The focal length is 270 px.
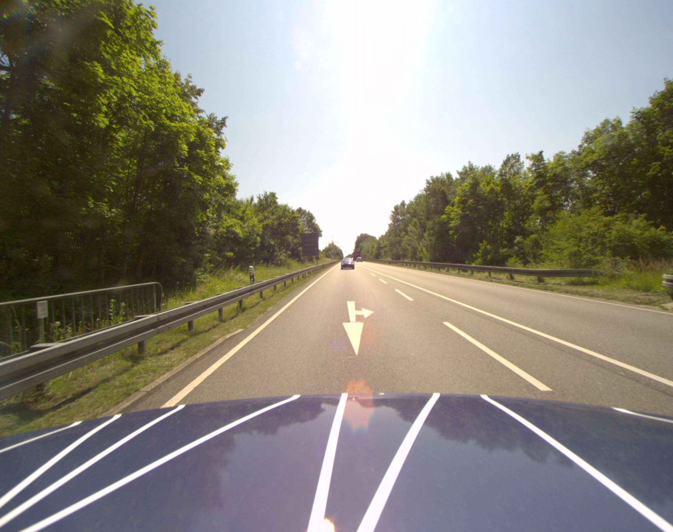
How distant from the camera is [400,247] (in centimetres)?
4926

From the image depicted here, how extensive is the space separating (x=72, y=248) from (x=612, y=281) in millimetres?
19089

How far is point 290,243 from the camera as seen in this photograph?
1672 inches

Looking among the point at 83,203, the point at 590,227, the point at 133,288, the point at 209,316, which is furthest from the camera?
the point at 590,227

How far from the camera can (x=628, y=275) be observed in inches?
419

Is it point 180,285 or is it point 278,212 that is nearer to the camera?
point 180,285

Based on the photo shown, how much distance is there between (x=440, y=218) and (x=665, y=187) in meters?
20.7

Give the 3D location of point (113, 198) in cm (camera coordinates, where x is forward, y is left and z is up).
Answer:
(749, 600, 183)

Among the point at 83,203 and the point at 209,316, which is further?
the point at 83,203

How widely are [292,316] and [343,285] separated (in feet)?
25.2

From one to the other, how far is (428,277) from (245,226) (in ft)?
48.0

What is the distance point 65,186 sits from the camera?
6.40 m

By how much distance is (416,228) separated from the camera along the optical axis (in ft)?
151

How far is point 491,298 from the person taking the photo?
9822mm

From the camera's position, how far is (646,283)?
8.80 metres

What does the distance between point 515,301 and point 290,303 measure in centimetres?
783

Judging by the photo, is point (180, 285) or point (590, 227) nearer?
point (180, 285)

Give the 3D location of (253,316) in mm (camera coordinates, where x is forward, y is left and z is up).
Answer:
(7766, 2316, -1400)

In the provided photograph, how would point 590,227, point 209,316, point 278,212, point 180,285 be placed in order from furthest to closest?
point 278,212
point 590,227
point 180,285
point 209,316

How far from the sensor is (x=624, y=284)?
9.63m

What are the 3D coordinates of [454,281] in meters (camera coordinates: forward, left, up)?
(16.08, -7.14, -0.92)

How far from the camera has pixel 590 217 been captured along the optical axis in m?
14.8

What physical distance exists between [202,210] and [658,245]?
21445mm
